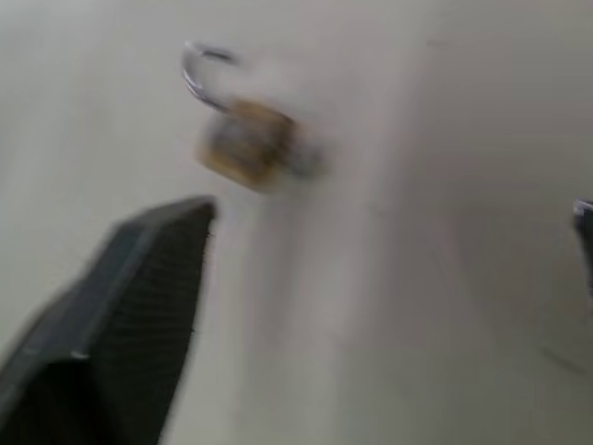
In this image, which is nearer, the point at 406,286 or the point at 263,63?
the point at 406,286

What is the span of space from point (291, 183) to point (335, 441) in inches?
2.45

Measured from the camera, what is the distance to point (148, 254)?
74 mm

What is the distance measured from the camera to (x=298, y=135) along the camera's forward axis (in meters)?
0.137

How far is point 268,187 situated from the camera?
136 mm

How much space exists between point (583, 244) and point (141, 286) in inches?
2.93

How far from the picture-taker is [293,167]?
135mm

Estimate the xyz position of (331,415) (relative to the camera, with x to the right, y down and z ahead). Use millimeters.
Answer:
(7, 38, 104)

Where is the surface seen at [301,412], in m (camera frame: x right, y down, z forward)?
(0.001, 0.038, 0.107)

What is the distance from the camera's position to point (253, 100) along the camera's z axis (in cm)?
14.6

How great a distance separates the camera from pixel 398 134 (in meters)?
0.124

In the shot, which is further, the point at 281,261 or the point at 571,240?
the point at 281,261

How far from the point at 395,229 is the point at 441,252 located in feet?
0.042

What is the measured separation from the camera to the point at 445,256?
10.7cm

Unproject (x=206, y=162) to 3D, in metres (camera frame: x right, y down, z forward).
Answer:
(-0.024, -0.016, 0.139)

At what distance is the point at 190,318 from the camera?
8.9 cm

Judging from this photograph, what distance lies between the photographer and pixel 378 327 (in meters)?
0.109

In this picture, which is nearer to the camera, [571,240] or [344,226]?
[571,240]

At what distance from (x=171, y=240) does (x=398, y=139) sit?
0.065 m

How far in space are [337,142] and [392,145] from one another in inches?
0.58

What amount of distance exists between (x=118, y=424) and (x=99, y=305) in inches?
0.59
